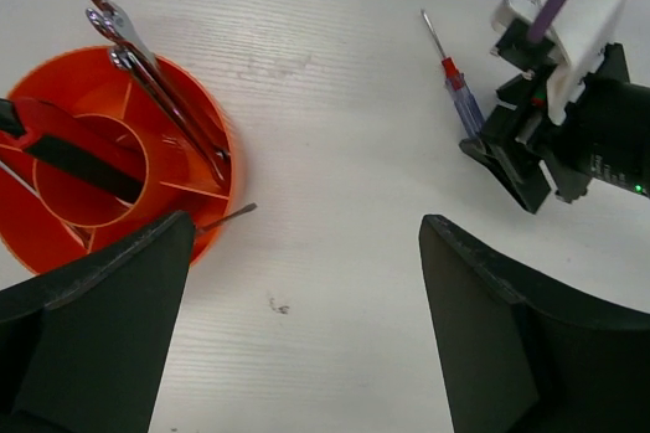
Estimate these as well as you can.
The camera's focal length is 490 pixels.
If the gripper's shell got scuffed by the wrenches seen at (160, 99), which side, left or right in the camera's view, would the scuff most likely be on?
left
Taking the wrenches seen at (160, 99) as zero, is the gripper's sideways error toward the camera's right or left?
right
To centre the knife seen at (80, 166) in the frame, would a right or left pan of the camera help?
left
